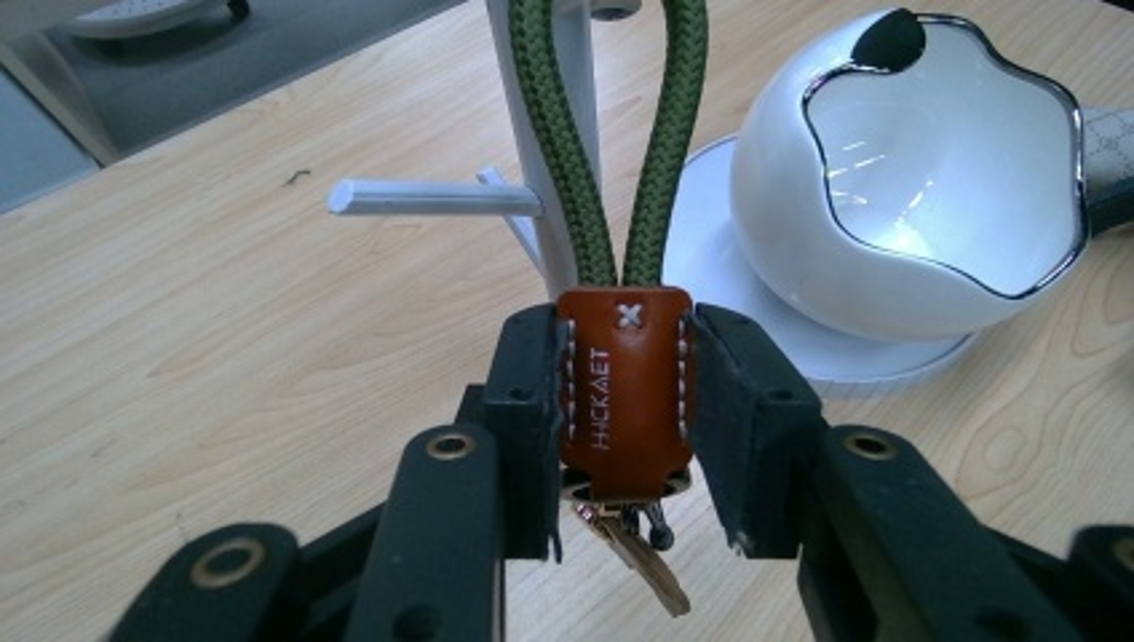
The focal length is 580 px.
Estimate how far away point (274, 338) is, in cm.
29.8
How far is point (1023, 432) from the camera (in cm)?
24.5
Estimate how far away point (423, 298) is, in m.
0.305
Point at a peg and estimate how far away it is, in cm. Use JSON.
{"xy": [434, 201], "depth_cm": 12.7}
